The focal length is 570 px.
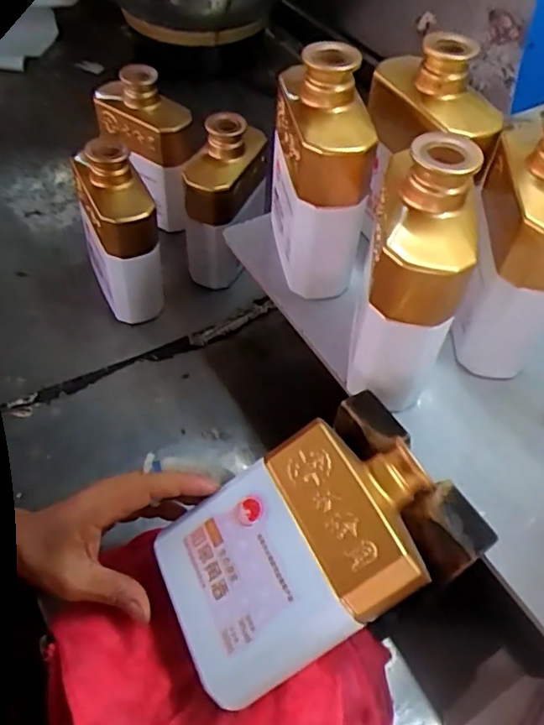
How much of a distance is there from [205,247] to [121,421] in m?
0.296

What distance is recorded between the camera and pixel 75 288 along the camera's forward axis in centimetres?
66.1

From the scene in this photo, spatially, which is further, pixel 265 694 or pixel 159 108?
pixel 159 108

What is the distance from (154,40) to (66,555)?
87.8 cm

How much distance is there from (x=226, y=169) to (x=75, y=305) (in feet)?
0.740

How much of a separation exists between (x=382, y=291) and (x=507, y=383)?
0.155 metres

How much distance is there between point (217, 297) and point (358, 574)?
0.407m

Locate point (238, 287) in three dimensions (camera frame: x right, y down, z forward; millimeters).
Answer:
(-38, -85, 648)

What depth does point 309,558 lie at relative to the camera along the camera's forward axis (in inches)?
12.59

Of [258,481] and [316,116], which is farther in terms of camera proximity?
[316,116]

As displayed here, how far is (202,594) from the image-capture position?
339 millimetres

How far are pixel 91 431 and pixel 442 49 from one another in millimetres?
416

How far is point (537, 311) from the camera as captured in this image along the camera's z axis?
37.2 centimetres

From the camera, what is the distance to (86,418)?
1.747 ft

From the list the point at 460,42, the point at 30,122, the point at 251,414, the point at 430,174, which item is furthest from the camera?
the point at 30,122

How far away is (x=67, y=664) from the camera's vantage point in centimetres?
34.5

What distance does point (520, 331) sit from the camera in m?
0.390

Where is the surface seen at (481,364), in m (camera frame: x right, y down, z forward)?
(0.154, 0.002, 0.421)

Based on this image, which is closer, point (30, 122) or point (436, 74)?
point (436, 74)

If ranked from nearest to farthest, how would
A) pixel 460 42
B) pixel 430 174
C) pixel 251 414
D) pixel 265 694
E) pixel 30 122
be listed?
pixel 430 174 → pixel 265 694 → pixel 460 42 → pixel 251 414 → pixel 30 122

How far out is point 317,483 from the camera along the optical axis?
0.337 meters

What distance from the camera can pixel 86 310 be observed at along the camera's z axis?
0.631 metres

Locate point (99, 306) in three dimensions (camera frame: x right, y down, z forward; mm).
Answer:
(-195, -63, 647)
